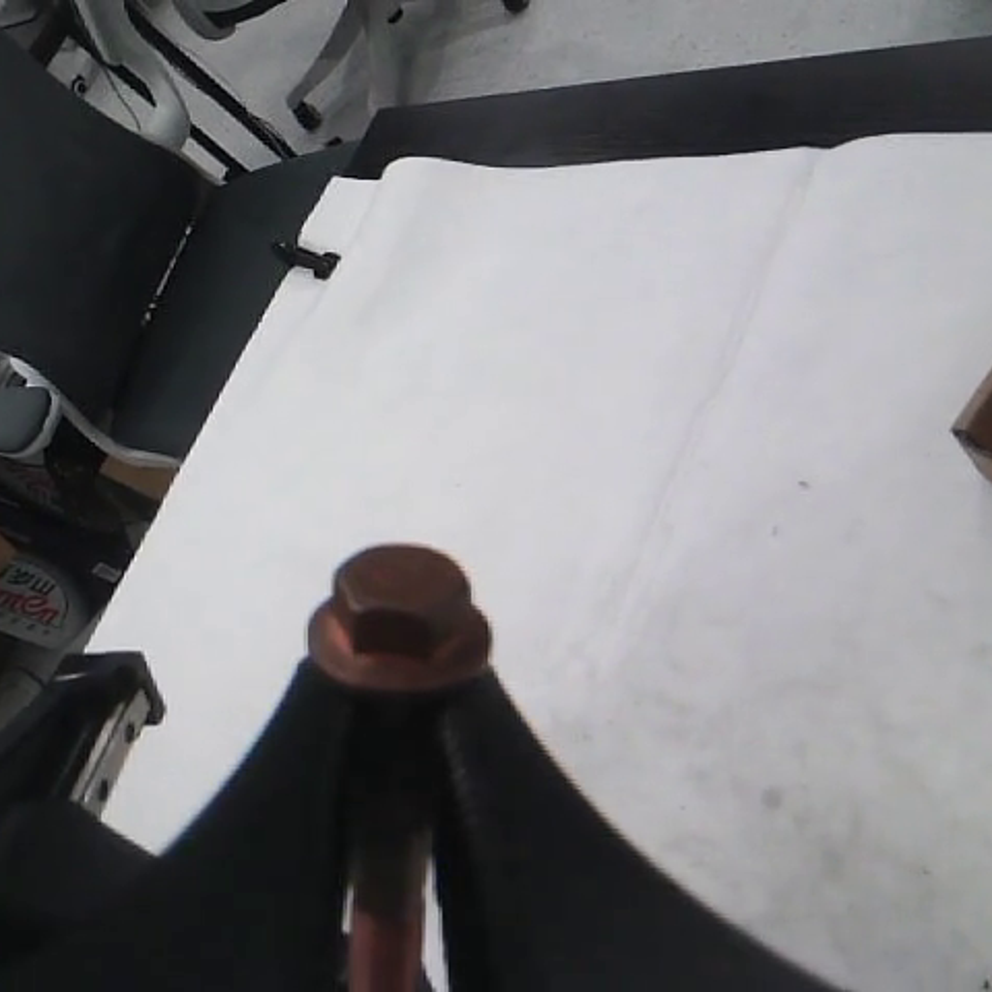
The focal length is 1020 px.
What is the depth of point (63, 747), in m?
0.212
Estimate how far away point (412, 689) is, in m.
0.103
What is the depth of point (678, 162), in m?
0.574
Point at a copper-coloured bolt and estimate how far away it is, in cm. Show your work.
Pixel: (401, 629)
Endpoints: (313, 618), (484, 618)
Size in pixels = 484 − 313 = 171 px
Actual size ≈ 1.9 cm
Depth = focal length × actual size / size in pixels = 1020 × 1.9 / 171 = 11.3 cm
